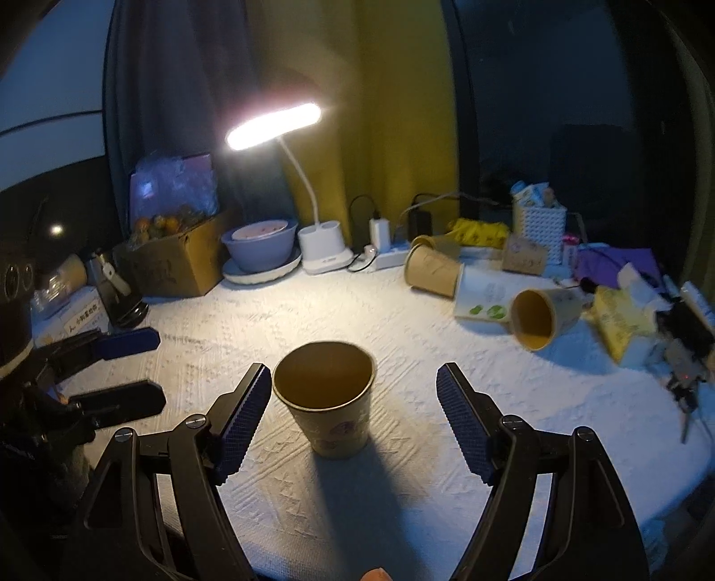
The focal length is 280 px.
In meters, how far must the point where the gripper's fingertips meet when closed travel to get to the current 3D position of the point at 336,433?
0.077

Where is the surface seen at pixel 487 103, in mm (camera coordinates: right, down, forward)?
(312, -440, 468)

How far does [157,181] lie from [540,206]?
0.822 m

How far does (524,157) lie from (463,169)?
19.8 centimetres

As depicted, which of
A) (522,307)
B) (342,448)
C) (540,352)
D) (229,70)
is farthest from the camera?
(229,70)

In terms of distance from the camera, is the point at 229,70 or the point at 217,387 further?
the point at 229,70

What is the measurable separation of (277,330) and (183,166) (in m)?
0.472

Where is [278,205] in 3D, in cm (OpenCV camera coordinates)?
(-16.8, -19.7, 58.4)

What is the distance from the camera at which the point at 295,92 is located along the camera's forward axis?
16.45 inches

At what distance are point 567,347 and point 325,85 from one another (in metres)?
0.581

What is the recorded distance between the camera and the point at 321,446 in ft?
0.621

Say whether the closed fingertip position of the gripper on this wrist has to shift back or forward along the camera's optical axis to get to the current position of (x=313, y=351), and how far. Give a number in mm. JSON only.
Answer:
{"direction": "forward", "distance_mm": 85}

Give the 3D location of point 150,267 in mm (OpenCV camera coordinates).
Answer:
(-425, -54, 465)

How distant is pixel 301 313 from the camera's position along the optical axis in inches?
16.34

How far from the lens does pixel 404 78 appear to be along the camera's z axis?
0.397 m

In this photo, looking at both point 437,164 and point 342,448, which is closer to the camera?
point 342,448

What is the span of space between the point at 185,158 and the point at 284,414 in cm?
62.3

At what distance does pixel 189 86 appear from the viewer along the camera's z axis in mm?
432

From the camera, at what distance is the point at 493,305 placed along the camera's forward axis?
310 millimetres

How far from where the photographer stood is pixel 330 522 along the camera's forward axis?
149mm

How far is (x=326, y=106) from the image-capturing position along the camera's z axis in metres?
0.436

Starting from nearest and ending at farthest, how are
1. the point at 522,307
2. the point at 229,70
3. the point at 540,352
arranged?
the point at 540,352
the point at 522,307
the point at 229,70

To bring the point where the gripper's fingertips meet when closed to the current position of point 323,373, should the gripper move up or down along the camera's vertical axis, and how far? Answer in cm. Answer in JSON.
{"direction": "down", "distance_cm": 2.9}

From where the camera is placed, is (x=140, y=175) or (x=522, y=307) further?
(x=140, y=175)

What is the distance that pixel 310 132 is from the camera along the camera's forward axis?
46.2 centimetres

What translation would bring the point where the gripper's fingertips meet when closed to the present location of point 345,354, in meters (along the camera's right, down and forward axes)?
(-0.006, 0.011, 0.080)

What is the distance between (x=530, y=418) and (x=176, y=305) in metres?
0.593
